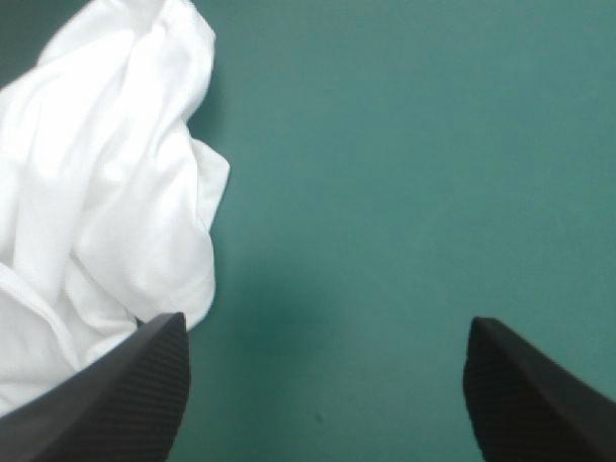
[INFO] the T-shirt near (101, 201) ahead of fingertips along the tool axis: 6.1 inches
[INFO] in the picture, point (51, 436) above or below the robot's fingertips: below
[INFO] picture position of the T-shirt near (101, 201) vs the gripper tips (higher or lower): higher
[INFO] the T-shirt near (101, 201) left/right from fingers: left by 4.8 inches
